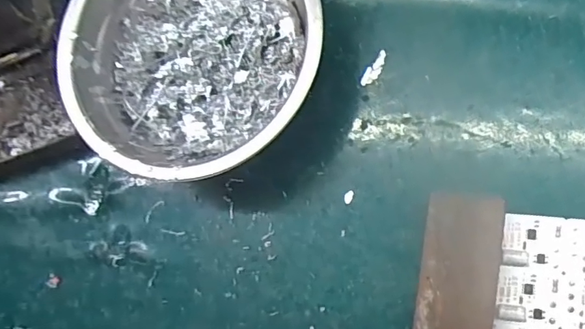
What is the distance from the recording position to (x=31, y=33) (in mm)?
311

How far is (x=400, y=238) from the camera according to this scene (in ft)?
0.772

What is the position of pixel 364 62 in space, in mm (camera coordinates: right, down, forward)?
(39, -53, 256)

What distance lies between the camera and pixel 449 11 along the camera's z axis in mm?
244

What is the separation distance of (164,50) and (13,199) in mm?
117

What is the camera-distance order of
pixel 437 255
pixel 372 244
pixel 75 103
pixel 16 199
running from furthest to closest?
1. pixel 16 199
2. pixel 75 103
3. pixel 372 244
4. pixel 437 255

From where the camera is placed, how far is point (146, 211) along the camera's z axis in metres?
0.285

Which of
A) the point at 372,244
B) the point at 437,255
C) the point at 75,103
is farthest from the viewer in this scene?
the point at 75,103

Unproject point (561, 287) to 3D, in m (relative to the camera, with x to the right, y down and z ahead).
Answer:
(0.123, 0.056, 0.205)

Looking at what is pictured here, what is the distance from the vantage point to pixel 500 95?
23.1 centimetres

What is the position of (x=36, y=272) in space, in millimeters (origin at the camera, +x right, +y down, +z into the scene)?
(-133, 59, 302)

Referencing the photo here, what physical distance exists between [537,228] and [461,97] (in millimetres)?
75

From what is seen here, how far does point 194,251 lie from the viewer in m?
0.272

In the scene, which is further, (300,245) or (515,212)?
(300,245)

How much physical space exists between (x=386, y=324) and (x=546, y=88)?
13.9cm

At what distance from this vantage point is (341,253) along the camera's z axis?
24.4 cm

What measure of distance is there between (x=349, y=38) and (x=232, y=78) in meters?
0.064

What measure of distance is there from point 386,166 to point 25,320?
210 mm

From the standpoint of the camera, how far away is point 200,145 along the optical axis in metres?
0.263

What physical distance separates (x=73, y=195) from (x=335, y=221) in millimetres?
144

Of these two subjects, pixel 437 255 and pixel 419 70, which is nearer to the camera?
pixel 437 255

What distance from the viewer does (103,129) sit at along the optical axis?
0.263 m

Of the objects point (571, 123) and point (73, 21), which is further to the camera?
point (73, 21)
